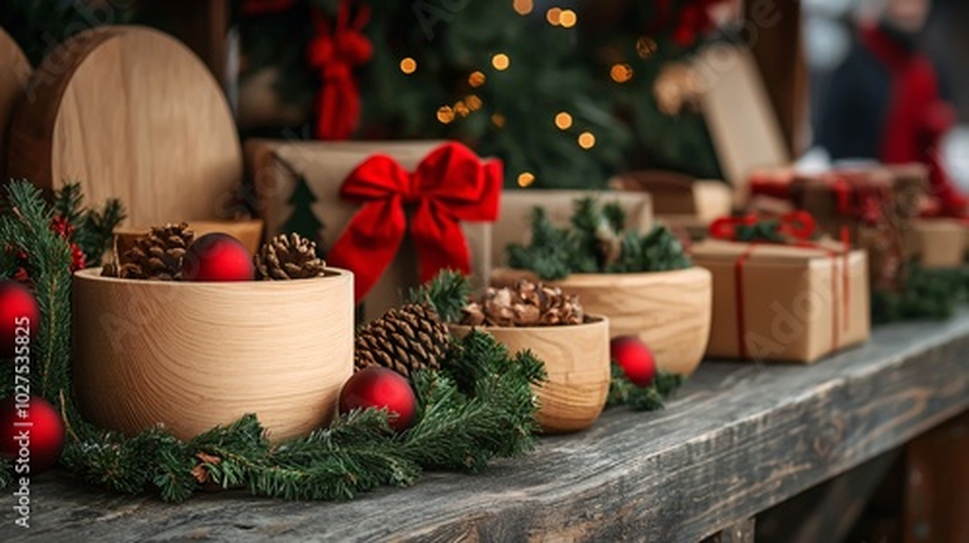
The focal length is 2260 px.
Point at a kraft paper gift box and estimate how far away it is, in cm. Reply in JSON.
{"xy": [340, 212], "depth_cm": 193.7}
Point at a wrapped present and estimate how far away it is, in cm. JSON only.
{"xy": [382, 208], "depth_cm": 193.5}
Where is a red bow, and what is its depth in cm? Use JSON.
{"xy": [431, 218], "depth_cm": 193.4}
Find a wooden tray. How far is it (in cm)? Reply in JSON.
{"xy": [130, 127], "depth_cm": 191.0}
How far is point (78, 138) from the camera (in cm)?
184.5
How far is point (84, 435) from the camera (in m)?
1.593
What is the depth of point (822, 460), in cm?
204.6
